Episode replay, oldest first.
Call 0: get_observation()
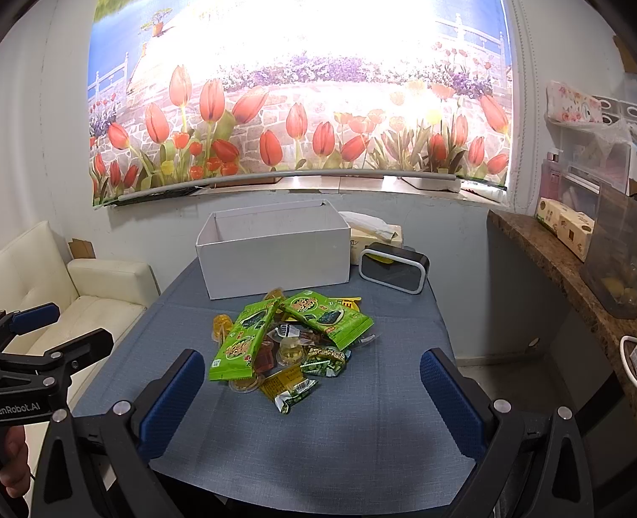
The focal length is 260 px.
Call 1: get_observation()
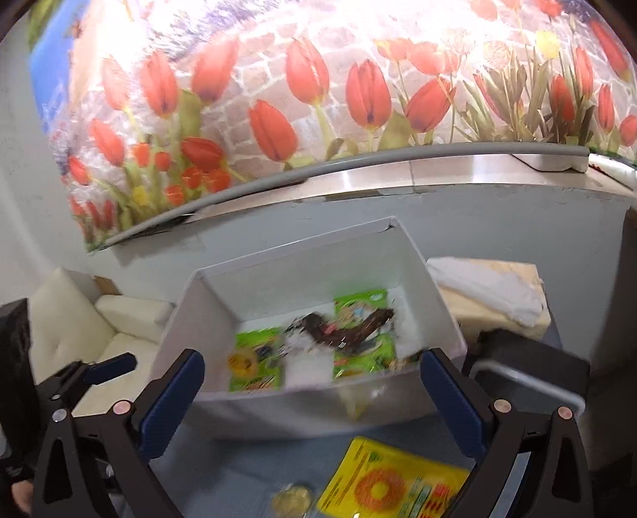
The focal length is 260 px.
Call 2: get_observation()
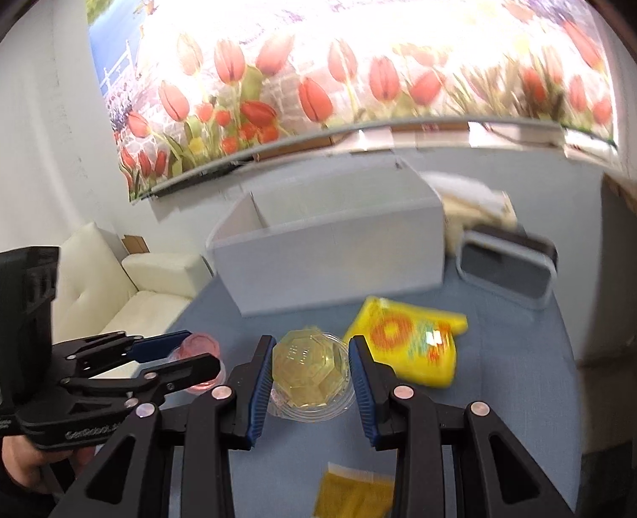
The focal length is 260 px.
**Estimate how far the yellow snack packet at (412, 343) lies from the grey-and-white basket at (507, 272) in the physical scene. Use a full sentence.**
The direct distance between the grey-and-white basket at (507, 272) and the yellow snack packet at (412, 343) works out to 158 millimetres.

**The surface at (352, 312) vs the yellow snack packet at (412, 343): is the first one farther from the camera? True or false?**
true

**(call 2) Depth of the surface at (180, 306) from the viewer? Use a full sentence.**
Measured from the camera, the surface at (180, 306) is 886 millimetres away.

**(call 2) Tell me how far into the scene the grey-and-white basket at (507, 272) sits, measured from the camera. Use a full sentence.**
Looking through the camera, the grey-and-white basket at (507, 272) is about 259 millimetres away.

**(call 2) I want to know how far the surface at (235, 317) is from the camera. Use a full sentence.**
From the lens, the surface at (235, 317) is about 363 millimetres away.

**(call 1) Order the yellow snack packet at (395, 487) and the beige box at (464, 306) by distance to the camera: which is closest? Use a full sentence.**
Between the yellow snack packet at (395, 487) and the beige box at (464, 306), the one that comes first in depth is the yellow snack packet.

